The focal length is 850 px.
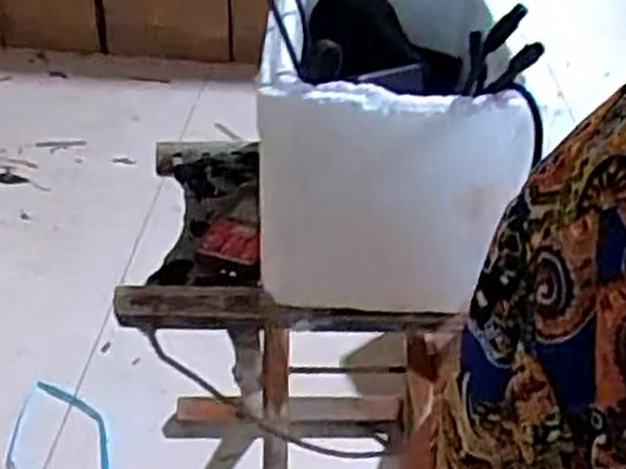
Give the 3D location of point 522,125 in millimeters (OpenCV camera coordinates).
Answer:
(134, -69, 546)

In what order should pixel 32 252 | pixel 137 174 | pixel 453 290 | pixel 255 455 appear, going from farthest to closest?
pixel 137 174, pixel 32 252, pixel 255 455, pixel 453 290

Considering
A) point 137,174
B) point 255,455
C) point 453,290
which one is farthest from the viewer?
point 137,174

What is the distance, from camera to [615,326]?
26.5 centimetres

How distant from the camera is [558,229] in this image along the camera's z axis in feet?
0.902

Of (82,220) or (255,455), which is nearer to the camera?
(255,455)

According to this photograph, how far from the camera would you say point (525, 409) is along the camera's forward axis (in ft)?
0.997

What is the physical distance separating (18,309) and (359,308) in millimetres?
835

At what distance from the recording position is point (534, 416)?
0.303m

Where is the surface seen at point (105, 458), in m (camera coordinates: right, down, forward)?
(-0.255, 0.276, 1.047)

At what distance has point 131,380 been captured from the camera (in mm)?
1178

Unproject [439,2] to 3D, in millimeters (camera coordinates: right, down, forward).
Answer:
(123, -226, 830)

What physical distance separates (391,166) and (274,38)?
0.152 metres

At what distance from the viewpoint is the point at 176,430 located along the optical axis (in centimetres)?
111.7

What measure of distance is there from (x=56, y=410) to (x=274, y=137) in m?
0.710

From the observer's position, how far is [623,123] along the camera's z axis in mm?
261

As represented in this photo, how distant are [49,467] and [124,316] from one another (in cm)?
47.7

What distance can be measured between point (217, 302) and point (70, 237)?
3.202 feet

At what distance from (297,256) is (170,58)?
240.9cm

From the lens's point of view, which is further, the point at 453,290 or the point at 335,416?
the point at 335,416

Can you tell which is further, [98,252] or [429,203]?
[98,252]

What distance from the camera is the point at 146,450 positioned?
1067mm

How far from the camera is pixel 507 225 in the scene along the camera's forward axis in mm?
301
